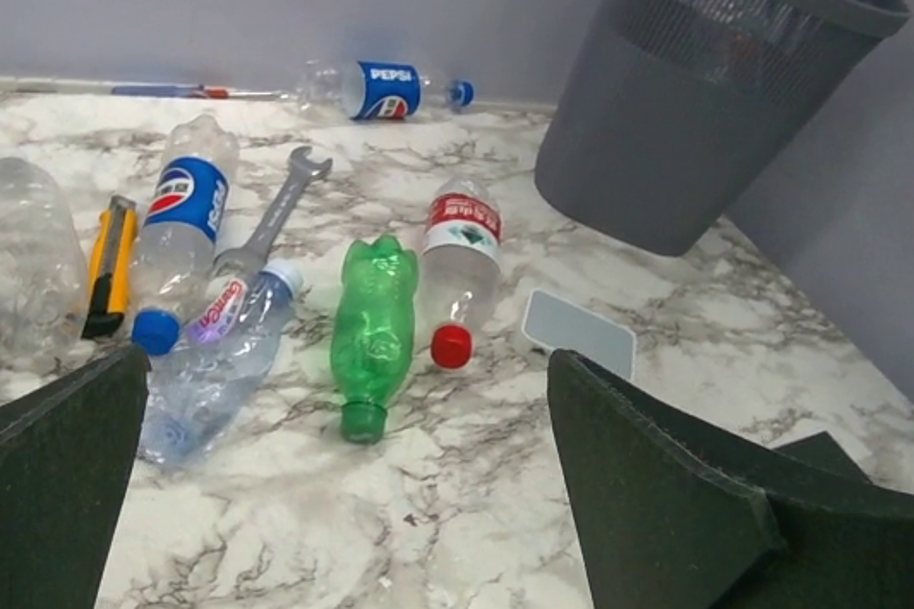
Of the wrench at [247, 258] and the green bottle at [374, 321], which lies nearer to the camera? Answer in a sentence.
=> The green bottle is nearer the lens.
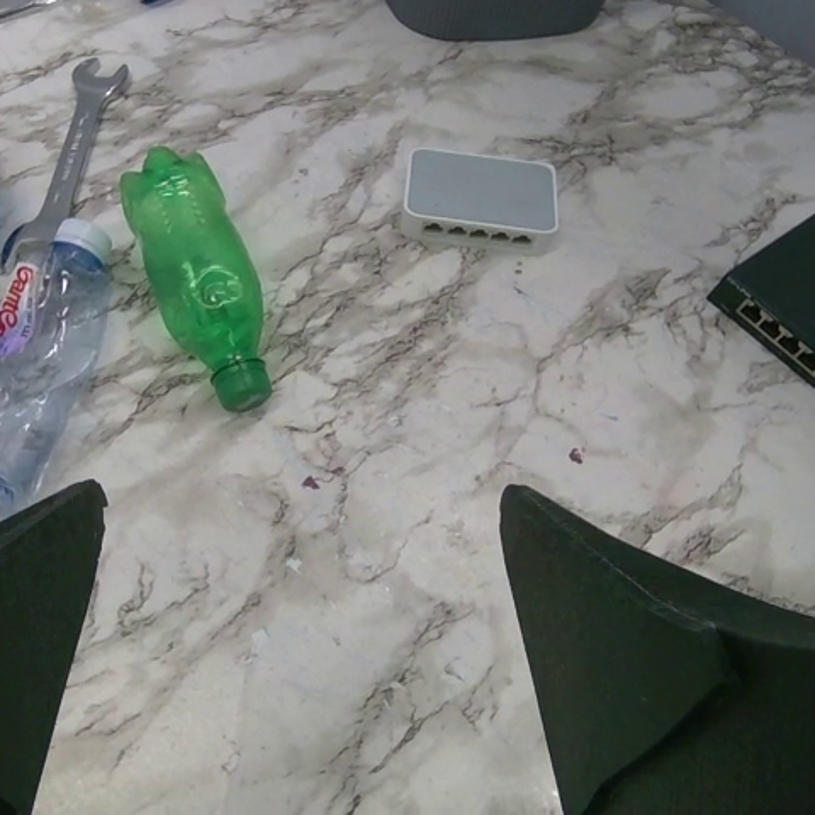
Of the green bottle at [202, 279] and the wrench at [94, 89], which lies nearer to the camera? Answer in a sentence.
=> The green bottle is nearer the lens.
